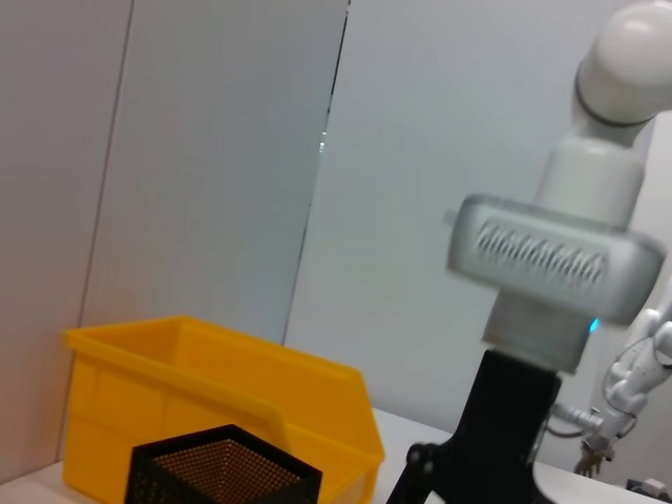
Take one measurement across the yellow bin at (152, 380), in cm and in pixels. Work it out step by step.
Real span ≈ 22.8 cm
Opposite edges: (69, 410), (371, 410)
Span in the image = 371 - 69 = 302 px
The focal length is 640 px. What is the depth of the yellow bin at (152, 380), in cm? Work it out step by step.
Depth = focal length · real span / span in the image = 640 · 22.8 / 302 = 48.3 cm
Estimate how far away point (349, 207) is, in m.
0.87
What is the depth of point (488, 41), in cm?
81.3
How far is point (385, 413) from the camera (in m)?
0.83
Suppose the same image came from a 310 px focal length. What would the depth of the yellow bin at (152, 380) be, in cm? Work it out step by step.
Depth = focal length · real span / span in the image = 310 · 22.8 / 302 = 23.4 cm
